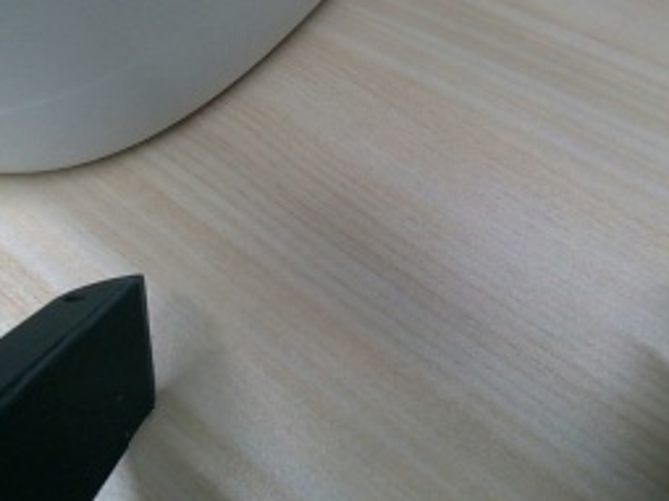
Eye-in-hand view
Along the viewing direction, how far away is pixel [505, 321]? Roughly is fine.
4 inches.

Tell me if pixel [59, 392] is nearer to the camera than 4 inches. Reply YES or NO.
YES.

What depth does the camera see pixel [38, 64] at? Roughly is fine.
4 inches.

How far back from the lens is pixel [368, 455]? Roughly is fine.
4 inches.

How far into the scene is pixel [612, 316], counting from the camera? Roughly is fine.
4 inches.

